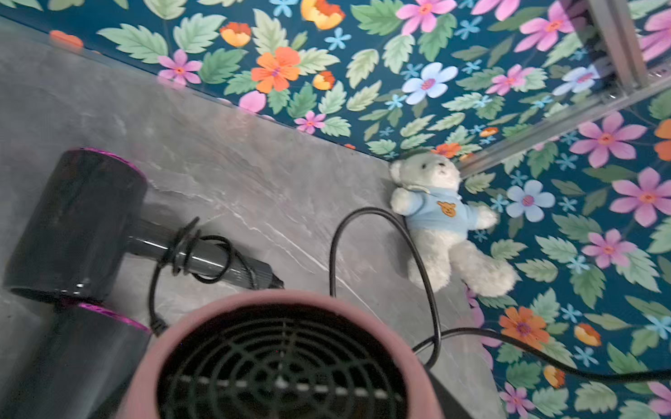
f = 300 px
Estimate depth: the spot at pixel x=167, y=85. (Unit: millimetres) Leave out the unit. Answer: 377
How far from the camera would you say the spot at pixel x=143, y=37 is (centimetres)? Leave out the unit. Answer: 33
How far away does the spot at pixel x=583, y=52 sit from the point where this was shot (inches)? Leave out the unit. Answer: 22
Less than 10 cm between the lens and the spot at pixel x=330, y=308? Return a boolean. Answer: True
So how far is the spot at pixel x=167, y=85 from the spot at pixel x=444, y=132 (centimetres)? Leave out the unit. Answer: 56
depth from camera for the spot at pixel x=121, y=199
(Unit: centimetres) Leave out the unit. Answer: 24
